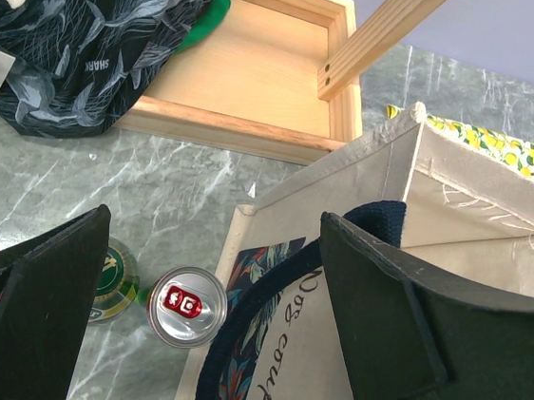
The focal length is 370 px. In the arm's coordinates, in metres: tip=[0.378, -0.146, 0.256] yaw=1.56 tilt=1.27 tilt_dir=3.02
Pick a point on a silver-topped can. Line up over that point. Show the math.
Silver-topped can: pixel (186, 300)
Where the gripper would land: (135, 276)
Gap right in the picture ~ 0.018 m
Gap up in the picture ~ -0.027 m
Picture right, in the arm's axes = (cos(yaw), sin(yaw)) = (cos(1.56), sin(1.56)) = (0.011, 1.000)
Picture up, in the arm's axes = (-sin(yaw), cos(yaw)) = (-1.000, 0.011)
Move = gap right * picture right + gap up * picture up = 0.018 * (0.011, 1.000) + (-0.027) * (-1.000, 0.011) = (0.027, 0.018) m
New position = tip + move = (0.378, -0.146) + (0.027, 0.018) = (0.405, -0.128) m
Length of the move = sqrt(0.027**2 + 0.018**2) = 0.032 m
Lined up already (within 0.02 m)? 0.032 >= 0.02, so no
